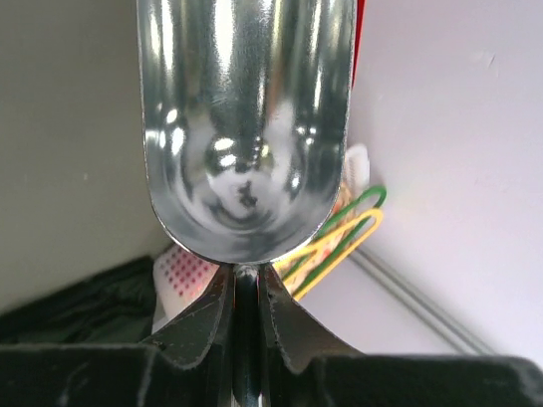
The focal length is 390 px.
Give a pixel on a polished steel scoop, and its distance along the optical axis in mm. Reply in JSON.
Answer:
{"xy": [244, 114], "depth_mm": 122}

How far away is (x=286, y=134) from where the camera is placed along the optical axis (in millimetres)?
127

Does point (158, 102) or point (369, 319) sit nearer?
point (158, 102)

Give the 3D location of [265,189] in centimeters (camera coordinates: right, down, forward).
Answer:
(-0.2, -0.4, 12.6)

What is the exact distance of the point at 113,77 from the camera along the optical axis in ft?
1.05

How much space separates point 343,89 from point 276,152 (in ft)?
0.10

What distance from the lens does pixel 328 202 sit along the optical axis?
0.13 m

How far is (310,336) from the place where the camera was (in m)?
0.08

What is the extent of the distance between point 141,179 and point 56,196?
0.09m

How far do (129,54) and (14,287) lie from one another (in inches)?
10.10

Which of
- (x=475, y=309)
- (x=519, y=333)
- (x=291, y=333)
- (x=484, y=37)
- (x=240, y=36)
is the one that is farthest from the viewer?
(x=475, y=309)

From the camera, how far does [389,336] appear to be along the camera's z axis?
670 mm

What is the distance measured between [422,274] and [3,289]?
0.60 metres

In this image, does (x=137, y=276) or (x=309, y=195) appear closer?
(x=309, y=195)

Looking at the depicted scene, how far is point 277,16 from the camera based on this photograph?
4.54 inches

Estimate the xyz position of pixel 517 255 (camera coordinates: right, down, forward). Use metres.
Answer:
(0.315, 0.067, 0.504)

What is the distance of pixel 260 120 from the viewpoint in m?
0.12

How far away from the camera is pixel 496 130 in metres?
0.44
